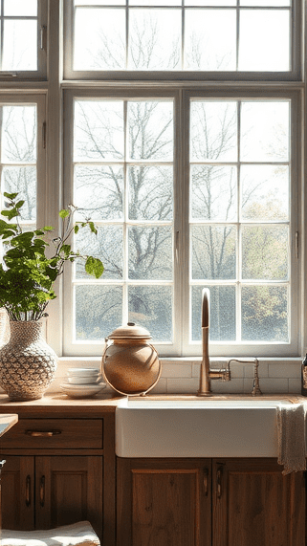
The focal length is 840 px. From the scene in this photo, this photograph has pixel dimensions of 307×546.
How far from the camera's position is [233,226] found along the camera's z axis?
188 inches

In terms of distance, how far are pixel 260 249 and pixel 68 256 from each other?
1.12 meters

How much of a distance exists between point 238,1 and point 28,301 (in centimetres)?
212

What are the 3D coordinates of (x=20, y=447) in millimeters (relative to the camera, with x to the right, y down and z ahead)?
(-631, 833, 4020)

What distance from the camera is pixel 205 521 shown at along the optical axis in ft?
13.0

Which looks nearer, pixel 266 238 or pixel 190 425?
pixel 190 425

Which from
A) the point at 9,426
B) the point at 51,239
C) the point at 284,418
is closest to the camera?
the point at 9,426

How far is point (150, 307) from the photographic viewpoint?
188 inches

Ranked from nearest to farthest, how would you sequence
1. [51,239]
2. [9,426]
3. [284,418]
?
[9,426] → [284,418] → [51,239]

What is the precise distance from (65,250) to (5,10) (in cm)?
148

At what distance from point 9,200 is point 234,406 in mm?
1776

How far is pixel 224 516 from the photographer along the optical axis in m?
3.96

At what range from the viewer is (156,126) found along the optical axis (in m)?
4.79

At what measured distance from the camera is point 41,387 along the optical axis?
422 cm

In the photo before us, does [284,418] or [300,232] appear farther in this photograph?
[300,232]

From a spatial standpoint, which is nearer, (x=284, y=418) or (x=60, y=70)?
(x=284, y=418)

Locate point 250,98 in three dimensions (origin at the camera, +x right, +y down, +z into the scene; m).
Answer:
(0.55, -0.99, 4.77)

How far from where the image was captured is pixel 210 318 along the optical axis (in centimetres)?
477

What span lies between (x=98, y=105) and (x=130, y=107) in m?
0.18

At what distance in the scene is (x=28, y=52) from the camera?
15.8 feet

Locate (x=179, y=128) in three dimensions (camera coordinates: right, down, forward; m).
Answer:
(0.15, -0.82, 4.77)

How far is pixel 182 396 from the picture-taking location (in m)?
4.49

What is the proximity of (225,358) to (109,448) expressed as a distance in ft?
3.28
